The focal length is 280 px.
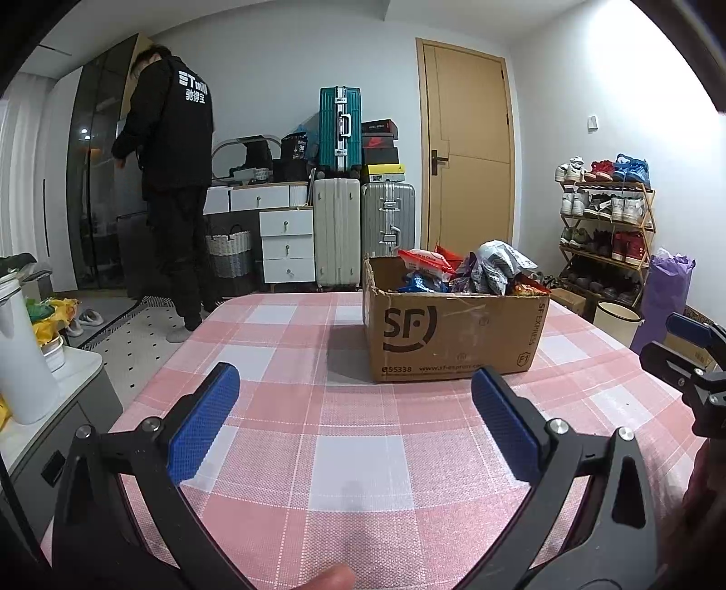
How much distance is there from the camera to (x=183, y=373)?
32.5 cm

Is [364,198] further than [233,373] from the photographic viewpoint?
Yes

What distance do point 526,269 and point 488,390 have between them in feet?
1.026

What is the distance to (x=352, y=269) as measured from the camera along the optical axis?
2301 mm

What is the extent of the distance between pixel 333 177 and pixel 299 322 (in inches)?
74.09

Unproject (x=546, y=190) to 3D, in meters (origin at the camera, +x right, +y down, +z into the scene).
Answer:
(1.898, -0.932, 2.207)

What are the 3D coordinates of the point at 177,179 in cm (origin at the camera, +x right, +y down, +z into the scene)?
(-90.0, -53.3, 113.8)

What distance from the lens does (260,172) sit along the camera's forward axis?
2170mm

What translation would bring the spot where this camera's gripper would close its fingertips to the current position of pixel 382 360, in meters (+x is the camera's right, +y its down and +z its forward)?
(0.033, 0.056, 0.197)

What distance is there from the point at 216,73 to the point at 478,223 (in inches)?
126.11

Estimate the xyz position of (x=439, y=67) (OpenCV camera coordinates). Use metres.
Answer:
(0.903, -2.349, 2.270)

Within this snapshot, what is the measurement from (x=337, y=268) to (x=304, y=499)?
7.004 feet

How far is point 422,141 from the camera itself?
2509 millimetres

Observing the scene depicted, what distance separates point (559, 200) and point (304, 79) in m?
2.685

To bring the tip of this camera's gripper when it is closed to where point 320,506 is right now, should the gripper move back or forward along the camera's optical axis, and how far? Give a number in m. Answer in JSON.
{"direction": "forward", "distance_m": 0.042}

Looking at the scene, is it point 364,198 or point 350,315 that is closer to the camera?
point 350,315

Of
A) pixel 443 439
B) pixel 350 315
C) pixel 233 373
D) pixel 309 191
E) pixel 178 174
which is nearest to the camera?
pixel 233 373

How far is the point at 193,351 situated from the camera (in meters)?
0.386

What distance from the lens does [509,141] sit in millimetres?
2533

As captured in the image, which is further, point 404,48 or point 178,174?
point 404,48

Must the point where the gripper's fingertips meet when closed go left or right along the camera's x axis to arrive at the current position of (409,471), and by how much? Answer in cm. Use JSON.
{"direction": "right", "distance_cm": 4.8}

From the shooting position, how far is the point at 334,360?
0.392 meters

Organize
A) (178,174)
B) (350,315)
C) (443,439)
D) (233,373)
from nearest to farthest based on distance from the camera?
(233,373) < (443,439) < (350,315) < (178,174)

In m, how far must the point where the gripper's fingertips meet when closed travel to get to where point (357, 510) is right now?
0.151

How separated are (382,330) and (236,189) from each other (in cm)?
206.7

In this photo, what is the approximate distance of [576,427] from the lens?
215mm

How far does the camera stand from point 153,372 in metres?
1.177
